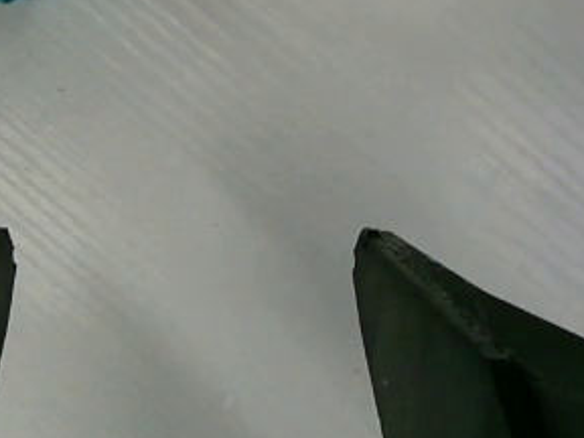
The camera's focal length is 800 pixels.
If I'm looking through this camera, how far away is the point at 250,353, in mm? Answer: 210 millimeters
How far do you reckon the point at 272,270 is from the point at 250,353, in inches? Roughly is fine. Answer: 1 inch
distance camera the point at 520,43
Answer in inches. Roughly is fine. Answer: 7 inches
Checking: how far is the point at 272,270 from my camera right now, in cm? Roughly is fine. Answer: 20 centimeters
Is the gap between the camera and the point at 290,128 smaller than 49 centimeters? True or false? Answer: true
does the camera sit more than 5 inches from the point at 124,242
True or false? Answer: true
